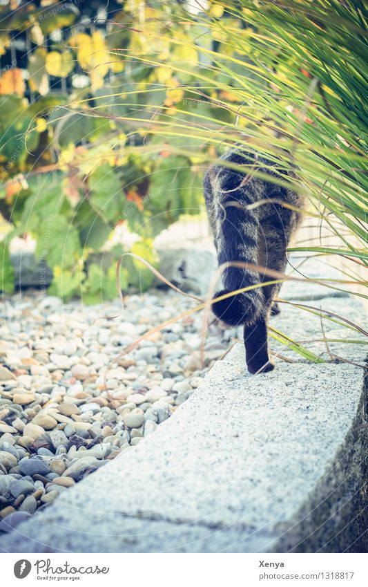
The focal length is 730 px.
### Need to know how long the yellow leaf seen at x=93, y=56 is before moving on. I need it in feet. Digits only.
0.4

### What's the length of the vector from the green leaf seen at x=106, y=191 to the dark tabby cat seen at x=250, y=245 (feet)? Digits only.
2.3

